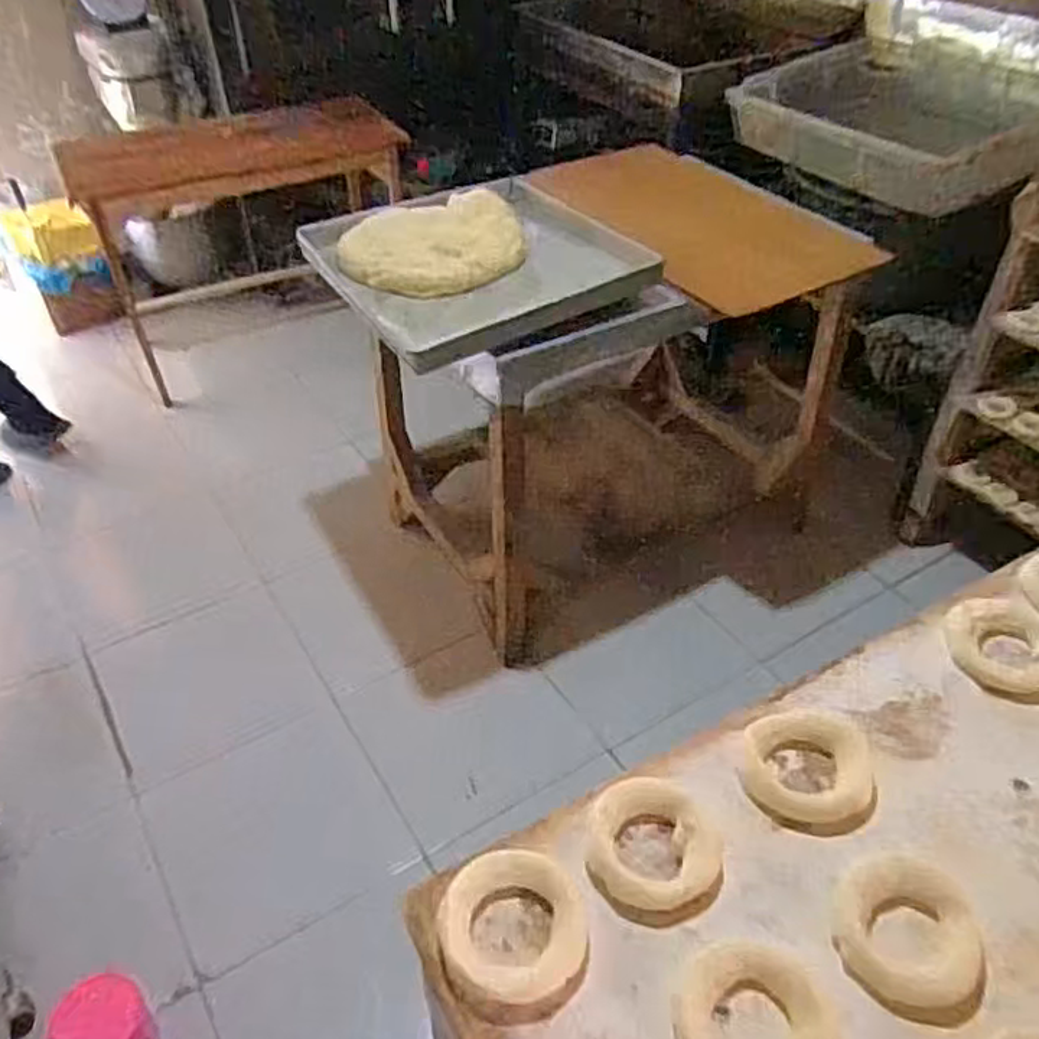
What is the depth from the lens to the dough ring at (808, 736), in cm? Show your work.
Edges: (740, 772), (875, 773)
Physical span parallel to the image plane ≈ 8.7 cm
Span in pixels = √((875 - 740)² + (773 - 772)²) = 135 px
Focal length ≈ 890 px
Distance from the camera = focal length × physical span / span in pixels = 890 × 8.7 / 135 = 57.4 cm
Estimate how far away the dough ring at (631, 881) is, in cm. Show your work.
Edges: (654, 776), (654, 917)
Physical span parallel to the image plane ≈ 8.5 cm
Span in pixels = 917 - 776 = 141 px
Distance from the camera = focal length × physical span / span in pixels = 890 × 8.5 / 141 = 53.7 cm
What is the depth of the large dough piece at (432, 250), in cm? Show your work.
Edges: (339, 268), (522, 226)
Physical span parallel to the image plane ≈ 34.8 cm
Span in pixels = √((522 - 339)² + (268 - 226)²) = 188 px
Distance from the camera = focal length × physical span / span in pixels = 890 × 34.8 / 188 = 164.7 cm
